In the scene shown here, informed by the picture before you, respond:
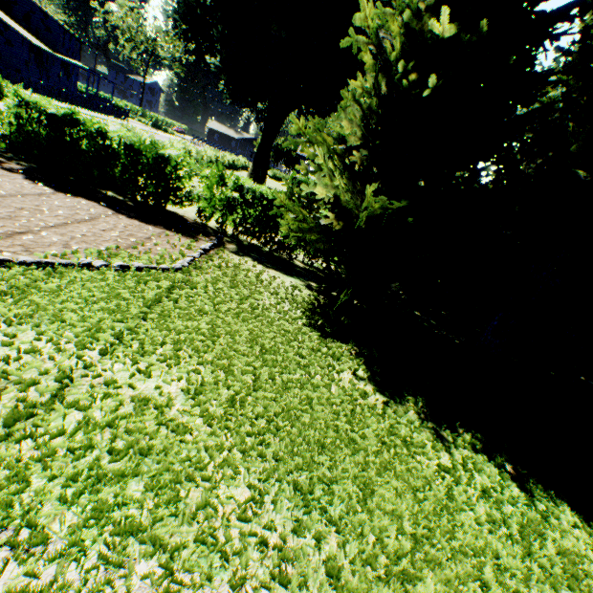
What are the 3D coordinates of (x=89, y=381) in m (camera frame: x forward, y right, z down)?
(3.09, -2.06, 0.84)

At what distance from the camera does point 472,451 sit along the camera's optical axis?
14.1ft

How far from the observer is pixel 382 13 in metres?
5.30

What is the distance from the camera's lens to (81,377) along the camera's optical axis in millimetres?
3087

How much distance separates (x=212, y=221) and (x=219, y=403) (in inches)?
332

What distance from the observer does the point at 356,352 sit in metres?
5.58

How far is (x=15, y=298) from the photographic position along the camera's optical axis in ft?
12.1

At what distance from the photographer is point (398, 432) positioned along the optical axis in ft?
13.1

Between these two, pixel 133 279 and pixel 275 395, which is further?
pixel 133 279

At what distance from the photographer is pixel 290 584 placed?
7.15 feet

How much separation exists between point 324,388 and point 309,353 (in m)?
0.81

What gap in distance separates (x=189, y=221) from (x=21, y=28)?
48.4 m

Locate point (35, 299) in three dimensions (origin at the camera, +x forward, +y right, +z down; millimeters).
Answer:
(3765, -3163, 36)

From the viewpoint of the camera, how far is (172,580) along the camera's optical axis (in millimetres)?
1981

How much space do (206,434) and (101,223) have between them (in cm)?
597

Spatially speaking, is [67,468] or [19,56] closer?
[67,468]

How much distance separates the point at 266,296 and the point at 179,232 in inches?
138

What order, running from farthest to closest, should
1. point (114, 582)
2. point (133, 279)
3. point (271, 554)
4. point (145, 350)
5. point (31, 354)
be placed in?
point (133, 279) > point (145, 350) > point (31, 354) > point (271, 554) > point (114, 582)

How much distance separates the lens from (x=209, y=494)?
8.17 ft

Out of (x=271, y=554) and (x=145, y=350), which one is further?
(x=145, y=350)

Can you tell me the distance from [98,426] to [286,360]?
2.48 meters

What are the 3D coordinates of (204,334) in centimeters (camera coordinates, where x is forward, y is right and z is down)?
(441, -132, 54)

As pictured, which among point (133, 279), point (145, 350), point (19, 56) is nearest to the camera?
point (145, 350)
